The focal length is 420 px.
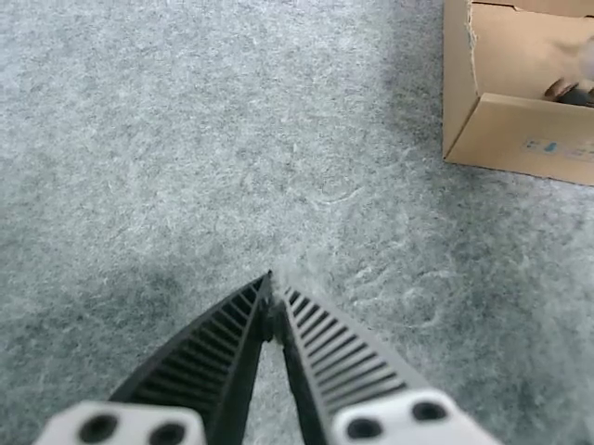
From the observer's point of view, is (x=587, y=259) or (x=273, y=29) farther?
(x=273, y=29)

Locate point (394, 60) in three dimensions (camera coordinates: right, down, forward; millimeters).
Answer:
(64, -105, 273)

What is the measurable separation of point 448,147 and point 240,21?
16.7 cm

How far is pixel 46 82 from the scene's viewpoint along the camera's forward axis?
0.259m

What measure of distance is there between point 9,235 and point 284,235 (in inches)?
5.40

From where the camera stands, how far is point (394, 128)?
0.246 meters

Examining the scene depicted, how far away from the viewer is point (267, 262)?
204 mm

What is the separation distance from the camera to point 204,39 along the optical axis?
279 millimetres

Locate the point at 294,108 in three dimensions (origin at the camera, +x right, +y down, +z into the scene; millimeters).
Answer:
(-1, -68, 252)

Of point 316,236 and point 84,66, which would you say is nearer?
point 316,236

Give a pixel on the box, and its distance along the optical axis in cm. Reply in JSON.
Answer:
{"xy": [520, 138], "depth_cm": 20.7}

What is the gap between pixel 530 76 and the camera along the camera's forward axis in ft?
0.873

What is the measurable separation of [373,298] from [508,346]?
0.202ft

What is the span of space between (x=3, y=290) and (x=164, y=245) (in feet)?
0.249

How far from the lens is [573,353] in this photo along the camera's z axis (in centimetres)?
18.5

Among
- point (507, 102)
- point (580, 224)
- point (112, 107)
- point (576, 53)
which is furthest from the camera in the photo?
point (576, 53)

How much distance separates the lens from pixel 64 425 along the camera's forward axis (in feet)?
0.225

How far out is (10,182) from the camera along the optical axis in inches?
8.84
